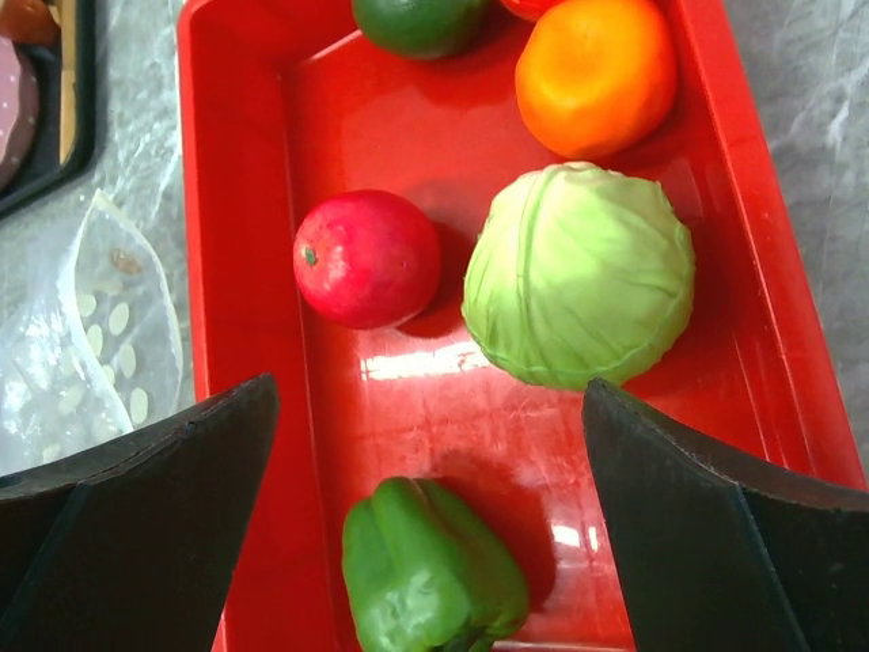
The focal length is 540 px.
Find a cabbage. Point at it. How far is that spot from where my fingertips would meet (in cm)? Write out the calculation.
Where the fingertips would meet: at (425, 390), depth: about 14.9 cm
Cabbage: at (580, 275), depth: about 19.8 cm
Ahead = object depth - fingertip depth = 19.8 - 14.9 = 4.9 cm
Right of the fingertips: about 5.6 cm
Down from the fingertips: about -3.6 cm
Total distance = sqrt(ahead^2 + right^2 + down^2) = sqrt(4.9^2 + 5.6^2 + (-3.6)^2) = 8.3 cm
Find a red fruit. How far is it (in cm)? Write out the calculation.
Position in the image: (367, 250)
Edge pixels: (293, 260), (439, 260)
Span in the image = 439 - 293 = 146 px
Actual span: about 7.7 cm
Depth = focal length * actual span / span in the image = 540 * 7.7 / 146 = 28.5 cm
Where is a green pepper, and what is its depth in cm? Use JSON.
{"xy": [432, 580], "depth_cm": 22.7}
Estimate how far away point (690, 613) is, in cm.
8.3
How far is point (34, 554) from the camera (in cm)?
6.4
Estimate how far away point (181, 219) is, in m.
0.445
